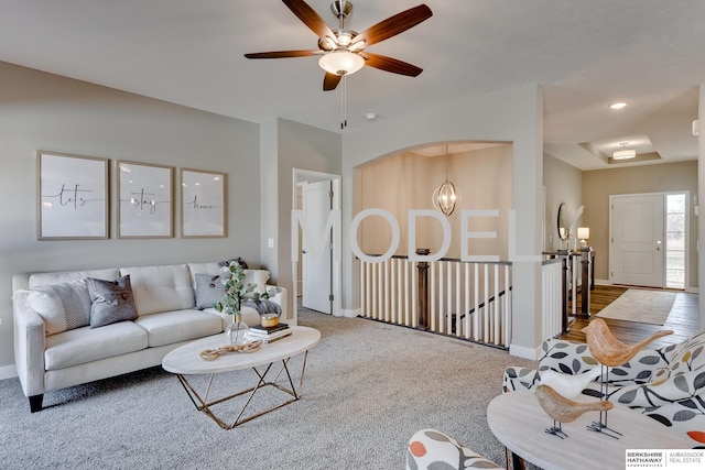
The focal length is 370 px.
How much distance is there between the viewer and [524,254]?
3.71 m

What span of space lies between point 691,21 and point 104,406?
4.95 m

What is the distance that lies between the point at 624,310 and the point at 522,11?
5.49m

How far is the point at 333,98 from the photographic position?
13.1 feet

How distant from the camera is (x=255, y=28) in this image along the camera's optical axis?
261 centimetres

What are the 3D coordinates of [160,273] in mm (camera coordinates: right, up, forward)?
(-2005, -402, 3822)

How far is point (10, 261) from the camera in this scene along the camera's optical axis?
321cm

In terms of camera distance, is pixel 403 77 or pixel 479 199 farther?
pixel 479 199

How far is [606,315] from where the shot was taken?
18.6 feet

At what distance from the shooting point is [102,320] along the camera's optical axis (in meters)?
3.09

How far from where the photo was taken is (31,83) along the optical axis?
10.7 feet

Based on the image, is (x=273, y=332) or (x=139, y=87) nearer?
(x=273, y=332)

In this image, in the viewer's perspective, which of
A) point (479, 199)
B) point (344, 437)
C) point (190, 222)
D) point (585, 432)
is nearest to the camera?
point (585, 432)

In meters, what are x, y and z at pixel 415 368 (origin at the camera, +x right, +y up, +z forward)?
(0.59, -1.23, 3.39)

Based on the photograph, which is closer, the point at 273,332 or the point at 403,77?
the point at 273,332

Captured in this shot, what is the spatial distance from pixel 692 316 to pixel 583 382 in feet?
19.2

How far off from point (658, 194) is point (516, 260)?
643cm

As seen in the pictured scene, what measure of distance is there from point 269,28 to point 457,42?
1.41m

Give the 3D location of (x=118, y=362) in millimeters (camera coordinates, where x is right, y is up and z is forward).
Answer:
(-1865, -1018, 2920)

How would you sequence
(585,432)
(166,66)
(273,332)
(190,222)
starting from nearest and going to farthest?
(585,432), (273,332), (166,66), (190,222)

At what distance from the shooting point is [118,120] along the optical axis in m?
3.76

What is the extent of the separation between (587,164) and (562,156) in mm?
1263

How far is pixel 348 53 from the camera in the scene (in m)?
2.25
